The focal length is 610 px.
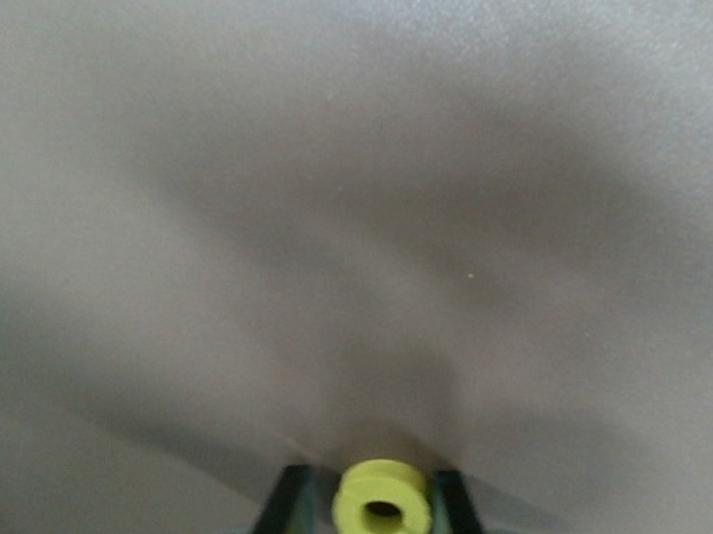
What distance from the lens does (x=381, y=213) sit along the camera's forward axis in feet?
0.446

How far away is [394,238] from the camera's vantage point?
0.449ft

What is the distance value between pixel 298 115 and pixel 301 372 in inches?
2.42

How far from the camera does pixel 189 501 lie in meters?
0.170

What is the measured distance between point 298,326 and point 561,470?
74mm

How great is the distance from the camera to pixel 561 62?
0.119m

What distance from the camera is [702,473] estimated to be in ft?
0.464

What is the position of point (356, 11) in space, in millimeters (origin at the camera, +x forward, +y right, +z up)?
(124, 0, 52)

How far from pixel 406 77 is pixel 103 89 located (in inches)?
2.63

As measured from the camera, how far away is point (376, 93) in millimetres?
128

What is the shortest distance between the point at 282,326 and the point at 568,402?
7.1 centimetres

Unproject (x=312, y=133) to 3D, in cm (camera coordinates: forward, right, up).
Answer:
(13.3, -0.9, 2.9)

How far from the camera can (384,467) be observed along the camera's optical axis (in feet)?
0.506

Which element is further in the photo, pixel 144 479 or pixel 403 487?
pixel 144 479

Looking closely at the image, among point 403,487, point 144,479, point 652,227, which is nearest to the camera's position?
point 652,227

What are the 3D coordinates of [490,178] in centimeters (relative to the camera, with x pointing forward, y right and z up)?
(12.9, 2.9, 1.9)

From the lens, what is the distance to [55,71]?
13.9 cm

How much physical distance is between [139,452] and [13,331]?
0.146 ft

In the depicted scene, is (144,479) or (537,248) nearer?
(537,248)

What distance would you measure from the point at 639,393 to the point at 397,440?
6.0 cm

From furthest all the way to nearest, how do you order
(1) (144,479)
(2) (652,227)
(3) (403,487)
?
(1) (144,479)
(3) (403,487)
(2) (652,227)

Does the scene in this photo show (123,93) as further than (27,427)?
No

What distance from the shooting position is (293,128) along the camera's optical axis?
0.133 metres
